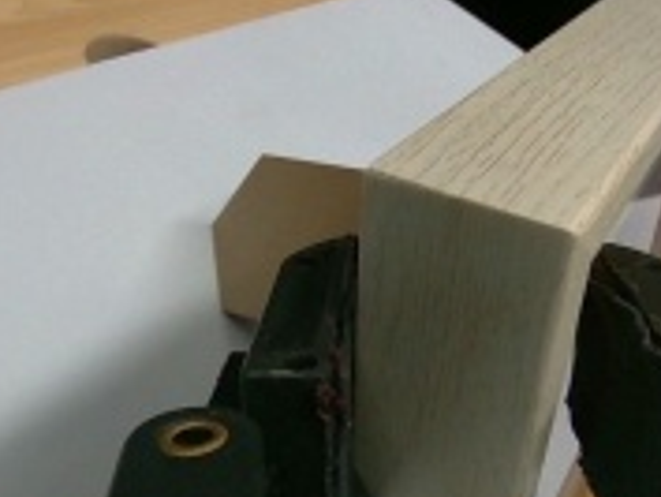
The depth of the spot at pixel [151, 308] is 29.7 cm.
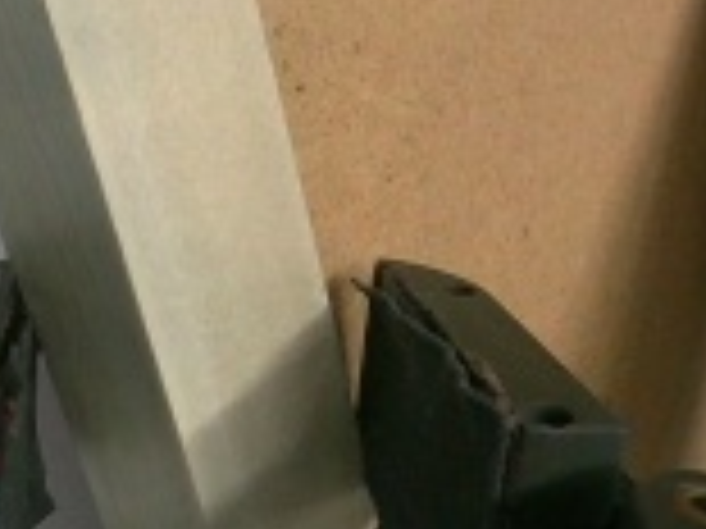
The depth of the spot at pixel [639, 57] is 17.3 cm.
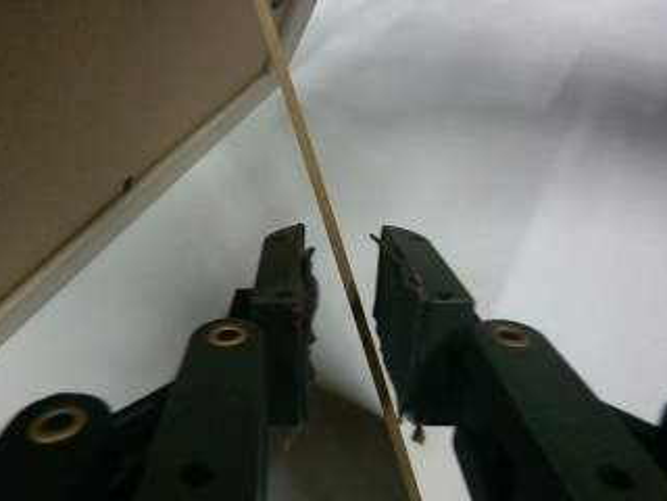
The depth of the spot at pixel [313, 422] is 16.1 cm.
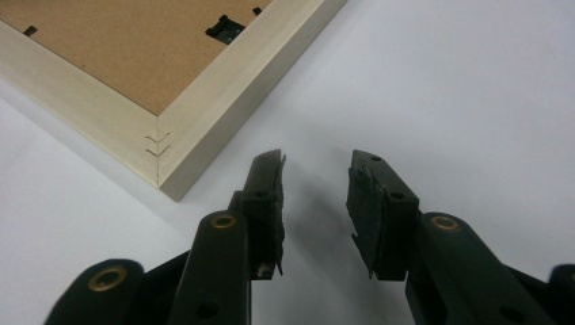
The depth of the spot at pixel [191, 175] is 12.2 cm.
